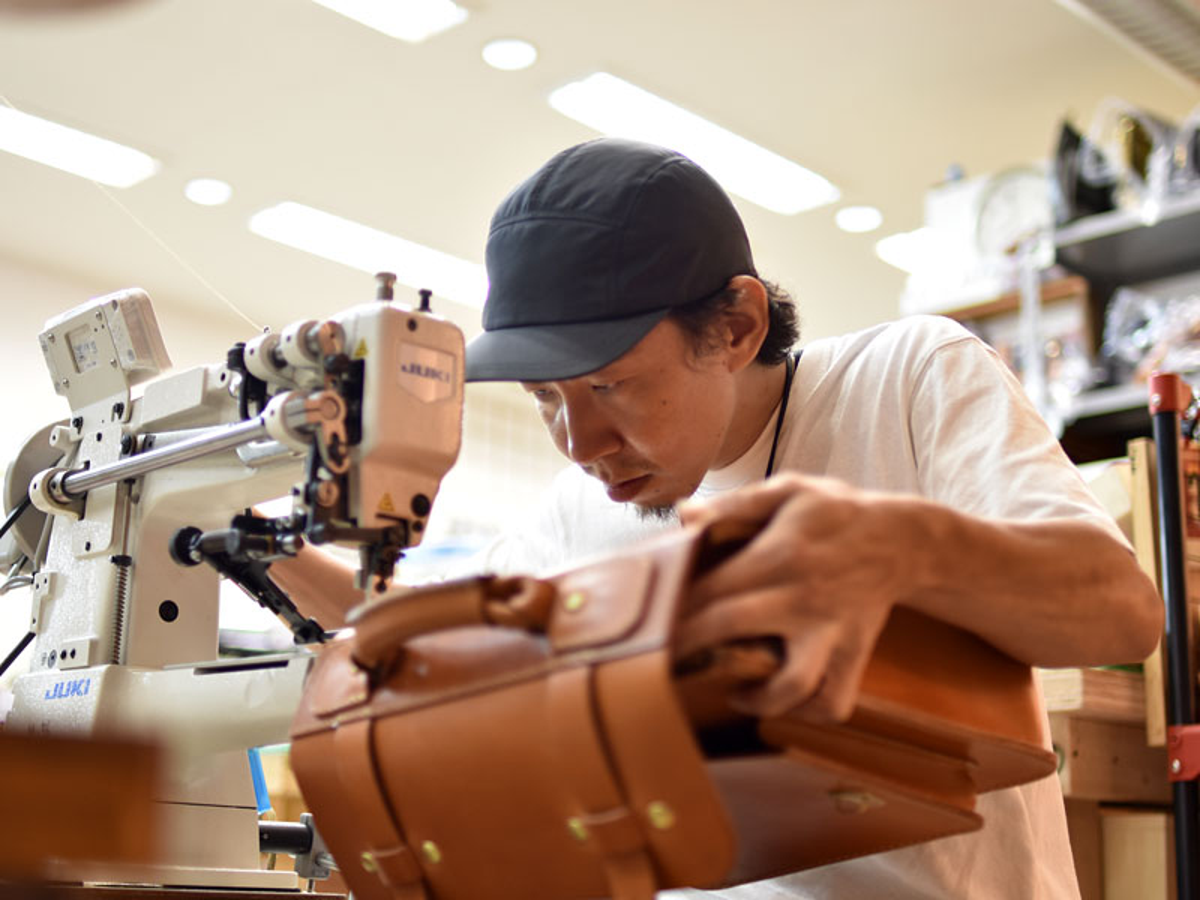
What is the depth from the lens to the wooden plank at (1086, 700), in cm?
230.9
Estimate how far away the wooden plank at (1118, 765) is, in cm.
247.1
